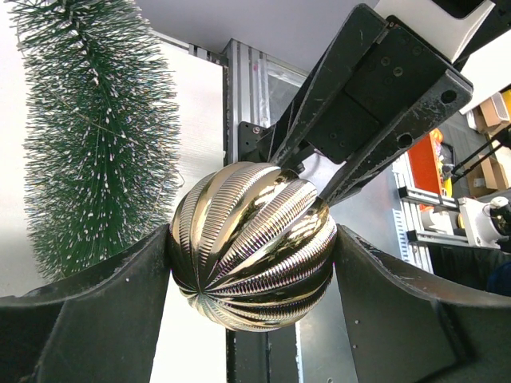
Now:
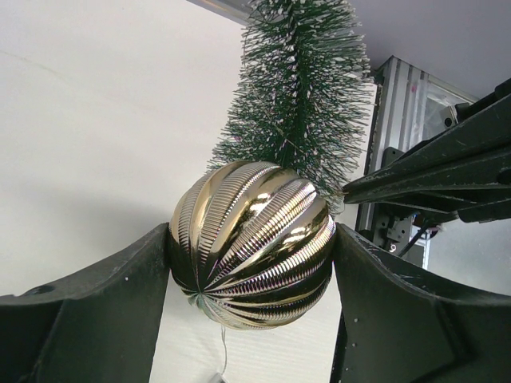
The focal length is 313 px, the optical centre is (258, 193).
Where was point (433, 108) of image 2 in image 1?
[274, 84]
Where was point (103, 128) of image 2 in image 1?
out of view
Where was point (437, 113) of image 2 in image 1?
[278, 88]
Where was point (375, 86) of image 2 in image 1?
[221, 67]
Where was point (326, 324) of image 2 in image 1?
hidden
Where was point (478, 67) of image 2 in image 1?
[303, 45]
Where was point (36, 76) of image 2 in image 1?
out of view
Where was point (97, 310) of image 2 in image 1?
on the gripper
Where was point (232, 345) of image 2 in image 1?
hidden
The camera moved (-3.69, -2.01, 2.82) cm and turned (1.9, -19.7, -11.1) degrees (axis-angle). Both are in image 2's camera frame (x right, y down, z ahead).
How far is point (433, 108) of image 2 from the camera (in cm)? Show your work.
Same point in image 1: (274, 84)
Lens distortion: small
With the camera's turn undone = (274, 84) rotated by (-1.9, 19.7, 11.1) degrees = (409, 102)
Shift in x = 409 − 433 = -24 px
Pixels from centre = 409 − 258 = 151 px
Depth = (focal length × move right − pixels from centre × move ahead) ÷ shift = (313 × (-3.69) − 151 × 2.82) ÷ (-24) = (-1154.97 − 425.82) ÷ (-24) = -1580.79 ÷ (-24) = 65.9 cm
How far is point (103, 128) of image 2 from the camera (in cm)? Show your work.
Same point in image 1: out of view, so can't triangulate
Estimated depth ≈ 44.6 cm
